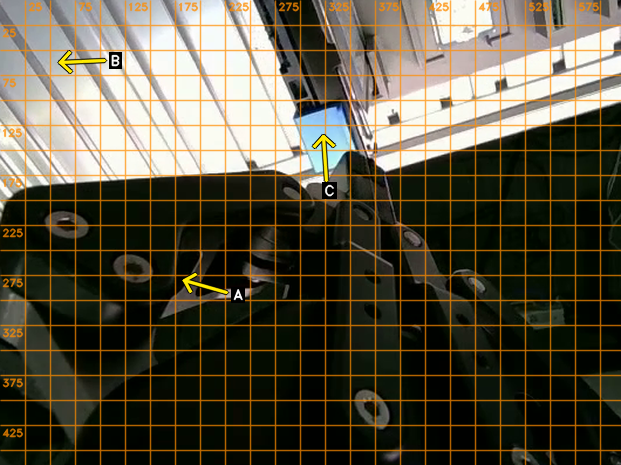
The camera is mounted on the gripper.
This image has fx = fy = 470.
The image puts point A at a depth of 4 in.
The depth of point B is 13 in.
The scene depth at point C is 7 in.
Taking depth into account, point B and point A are 13 in apart.
